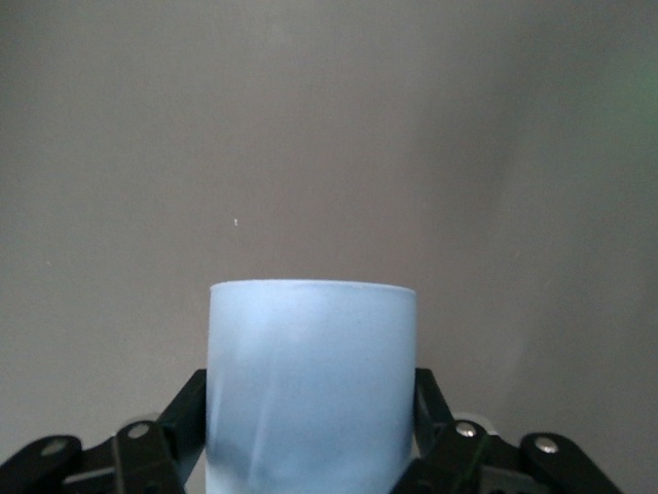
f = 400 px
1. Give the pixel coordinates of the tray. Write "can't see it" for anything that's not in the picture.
can't see it
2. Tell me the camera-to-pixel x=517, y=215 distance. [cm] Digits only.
43.1
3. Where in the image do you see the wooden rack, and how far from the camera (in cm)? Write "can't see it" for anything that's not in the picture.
can't see it
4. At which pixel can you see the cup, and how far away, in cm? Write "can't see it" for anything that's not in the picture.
x=311, y=386, 11.3 cm
